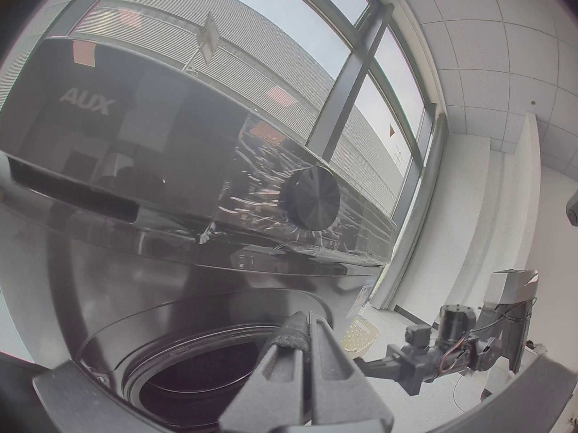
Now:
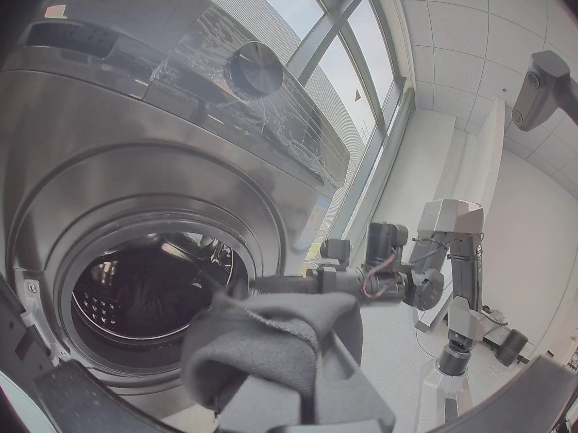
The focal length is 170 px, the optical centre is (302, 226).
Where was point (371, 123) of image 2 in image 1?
[406, 156]
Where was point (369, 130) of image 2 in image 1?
[405, 163]
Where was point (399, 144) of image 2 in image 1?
[436, 174]
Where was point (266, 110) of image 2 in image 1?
[323, 236]
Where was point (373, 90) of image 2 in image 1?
[406, 123]
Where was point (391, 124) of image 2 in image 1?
[427, 154]
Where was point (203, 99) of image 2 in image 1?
[259, 249]
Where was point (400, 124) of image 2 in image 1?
[435, 153]
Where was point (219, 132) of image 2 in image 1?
[277, 270]
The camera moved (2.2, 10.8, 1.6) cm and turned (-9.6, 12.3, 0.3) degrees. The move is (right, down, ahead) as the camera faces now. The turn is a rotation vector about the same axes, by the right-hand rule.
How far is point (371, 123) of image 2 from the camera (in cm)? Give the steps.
Match in image 1: (406, 156)
Lens distortion: too large to triangulate
Depth ≈ 177.7 cm
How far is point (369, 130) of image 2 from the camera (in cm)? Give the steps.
Match in image 1: (405, 163)
Lens distortion: too large to triangulate
Depth ≈ 181.2 cm
